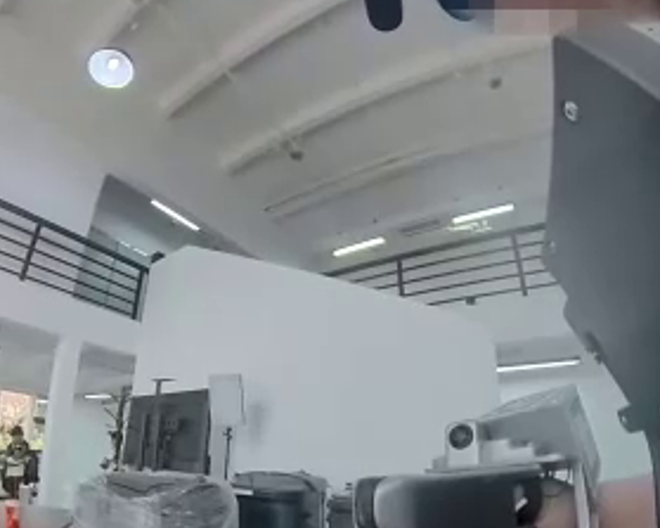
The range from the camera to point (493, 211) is 7.642 meters.
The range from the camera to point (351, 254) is 9.128 meters.
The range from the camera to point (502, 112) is 6.167 meters.
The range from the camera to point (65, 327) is 3.887 meters.
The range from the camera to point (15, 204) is 3.901 meters.
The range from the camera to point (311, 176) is 7.749 meters.
